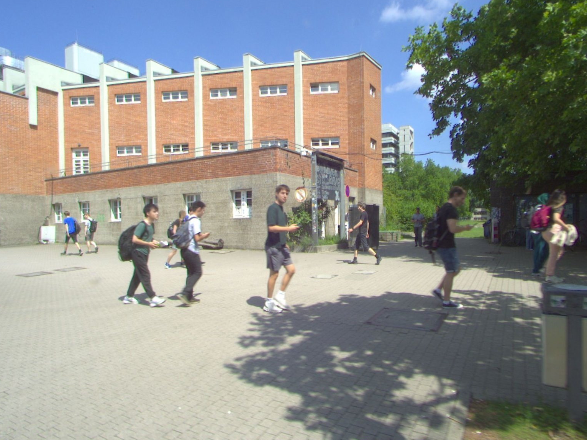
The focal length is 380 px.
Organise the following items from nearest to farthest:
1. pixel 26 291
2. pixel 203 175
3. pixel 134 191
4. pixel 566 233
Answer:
pixel 566 233 → pixel 26 291 → pixel 203 175 → pixel 134 191

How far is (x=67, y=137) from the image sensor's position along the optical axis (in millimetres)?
25349

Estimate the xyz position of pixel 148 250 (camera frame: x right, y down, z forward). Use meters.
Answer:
(-2.56, 0.53, 6.59)

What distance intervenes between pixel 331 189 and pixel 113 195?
1252cm

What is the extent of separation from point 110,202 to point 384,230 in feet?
52.7

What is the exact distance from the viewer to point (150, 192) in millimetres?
19254

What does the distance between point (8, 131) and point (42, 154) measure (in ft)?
7.13

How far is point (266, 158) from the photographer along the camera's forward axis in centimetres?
1563

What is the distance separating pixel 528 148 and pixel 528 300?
9706mm

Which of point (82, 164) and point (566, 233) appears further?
point (82, 164)

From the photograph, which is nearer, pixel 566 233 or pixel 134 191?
pixel 566 233

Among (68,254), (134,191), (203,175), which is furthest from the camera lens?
(134,191)

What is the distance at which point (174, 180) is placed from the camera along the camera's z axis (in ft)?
60.3

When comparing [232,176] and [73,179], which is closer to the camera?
[232,176]

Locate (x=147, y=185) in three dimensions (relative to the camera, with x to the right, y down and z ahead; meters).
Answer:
(-7.59, -1.72, 19.36)

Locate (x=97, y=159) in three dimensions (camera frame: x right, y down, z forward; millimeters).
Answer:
(-13255, -3925, 25142)

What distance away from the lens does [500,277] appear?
313 inches

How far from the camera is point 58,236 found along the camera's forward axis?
77.8 ft

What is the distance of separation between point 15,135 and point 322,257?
2171 centimetres

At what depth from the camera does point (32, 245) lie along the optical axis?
68.2ft

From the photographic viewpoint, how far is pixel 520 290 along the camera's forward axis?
6.59 meters

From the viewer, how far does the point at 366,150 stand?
23.6 metres

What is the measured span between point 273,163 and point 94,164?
15.9 metres
